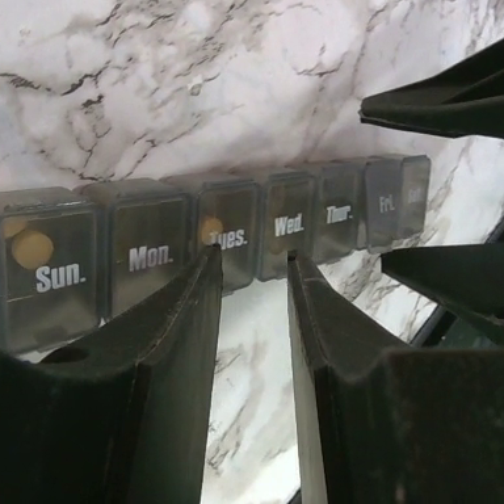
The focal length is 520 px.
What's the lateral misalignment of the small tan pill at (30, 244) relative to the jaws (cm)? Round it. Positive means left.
5
